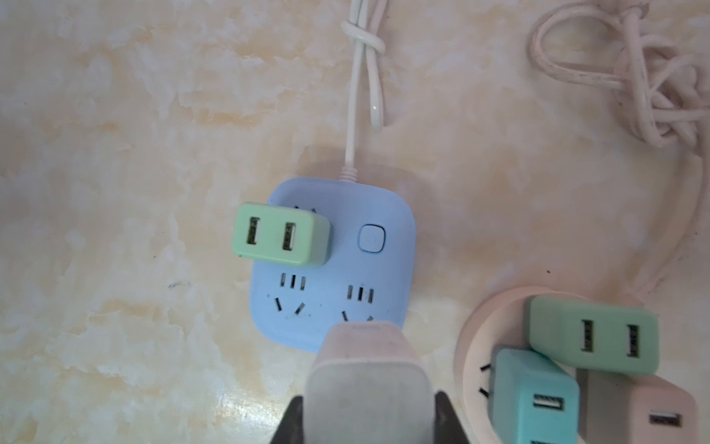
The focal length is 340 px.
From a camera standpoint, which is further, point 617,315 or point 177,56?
point 177,56

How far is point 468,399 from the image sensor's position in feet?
0.61

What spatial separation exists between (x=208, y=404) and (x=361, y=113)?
21.9 centimetres

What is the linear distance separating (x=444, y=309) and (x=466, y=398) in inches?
2.00

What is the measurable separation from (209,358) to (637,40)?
1.058ft

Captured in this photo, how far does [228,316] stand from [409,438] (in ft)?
0.64

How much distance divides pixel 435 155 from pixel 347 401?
7.12 inches

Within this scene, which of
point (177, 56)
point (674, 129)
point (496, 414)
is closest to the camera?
point (496, 414)

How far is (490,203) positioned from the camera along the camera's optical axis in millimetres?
221

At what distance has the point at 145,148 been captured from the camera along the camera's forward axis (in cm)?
26.4

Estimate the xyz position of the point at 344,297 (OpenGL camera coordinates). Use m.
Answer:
(-0.006, -0.042, -0.200)

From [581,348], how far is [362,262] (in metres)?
0.11

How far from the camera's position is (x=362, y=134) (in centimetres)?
23.9

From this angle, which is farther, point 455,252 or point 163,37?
point 163,37

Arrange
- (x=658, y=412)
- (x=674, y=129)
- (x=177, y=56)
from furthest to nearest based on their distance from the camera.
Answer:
(x=177, y=56), (x=674, y=129), (x=658, y=412)

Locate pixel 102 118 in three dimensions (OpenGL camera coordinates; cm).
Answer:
(-19.8, 7.6, -27.2)

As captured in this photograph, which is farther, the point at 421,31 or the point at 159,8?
the point at 159,8

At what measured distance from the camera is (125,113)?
0.883 feet

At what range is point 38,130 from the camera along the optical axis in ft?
0.92

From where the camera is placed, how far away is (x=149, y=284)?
25.3cm

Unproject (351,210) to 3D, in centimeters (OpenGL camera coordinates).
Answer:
(-0.2, 0.6, -20.4)

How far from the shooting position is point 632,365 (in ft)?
0.45

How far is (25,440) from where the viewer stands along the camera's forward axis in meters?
0.26
